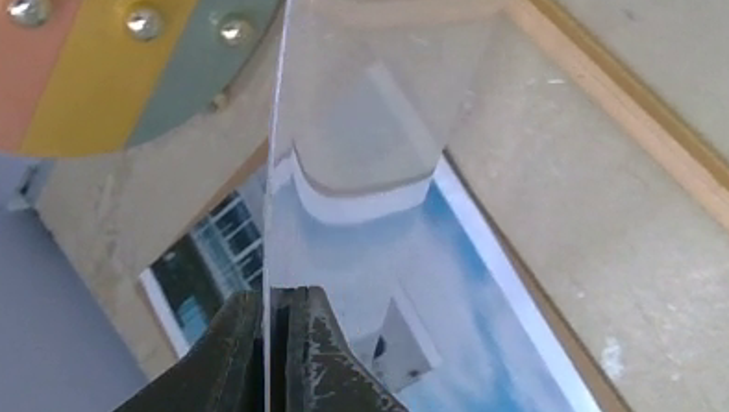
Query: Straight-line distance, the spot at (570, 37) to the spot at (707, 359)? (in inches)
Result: 7.3 in.
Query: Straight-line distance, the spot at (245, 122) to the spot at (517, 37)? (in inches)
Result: 8.6 in.
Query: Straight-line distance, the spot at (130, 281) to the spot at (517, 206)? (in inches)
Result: 14.4 in.
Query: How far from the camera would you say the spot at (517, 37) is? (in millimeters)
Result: 463 mm.
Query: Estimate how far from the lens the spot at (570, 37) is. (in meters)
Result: 0.446 m.
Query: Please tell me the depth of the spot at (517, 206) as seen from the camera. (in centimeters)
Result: 47.6 cm.
